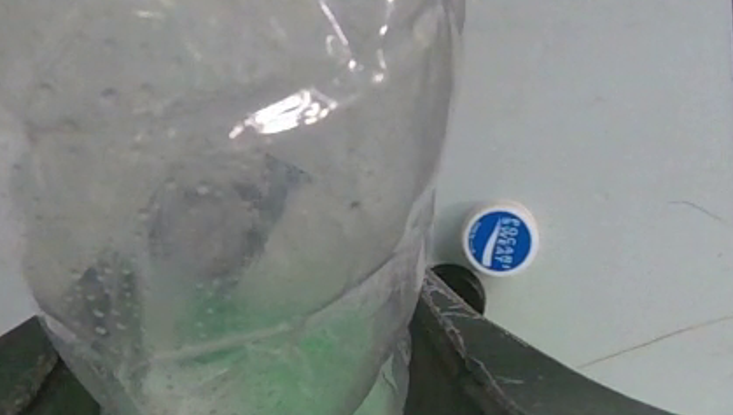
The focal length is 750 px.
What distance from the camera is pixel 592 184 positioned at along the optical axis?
31.5 centimetres

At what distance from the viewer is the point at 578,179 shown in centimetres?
31.6

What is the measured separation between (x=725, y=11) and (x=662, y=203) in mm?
77

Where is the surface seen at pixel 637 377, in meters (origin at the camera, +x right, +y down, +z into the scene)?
(0.109, 0.069, 0.323)

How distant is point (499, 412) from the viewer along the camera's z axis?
8.0cm

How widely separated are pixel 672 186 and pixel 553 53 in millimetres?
70

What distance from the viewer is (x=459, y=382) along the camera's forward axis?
9.3 cm

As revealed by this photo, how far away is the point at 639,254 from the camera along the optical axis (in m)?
0.317

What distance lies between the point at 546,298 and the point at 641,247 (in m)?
0.042

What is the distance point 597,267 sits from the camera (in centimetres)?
31.9

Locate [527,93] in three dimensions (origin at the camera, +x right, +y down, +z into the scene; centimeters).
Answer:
(6.4, -4.7, 31.4)

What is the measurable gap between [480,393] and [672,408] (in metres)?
0.268

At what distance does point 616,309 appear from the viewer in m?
0.320

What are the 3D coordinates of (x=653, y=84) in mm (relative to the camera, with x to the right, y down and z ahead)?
(111, -48, 307)

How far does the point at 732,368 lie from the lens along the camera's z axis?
318 millimetres

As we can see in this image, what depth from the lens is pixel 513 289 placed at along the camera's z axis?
32.4cm
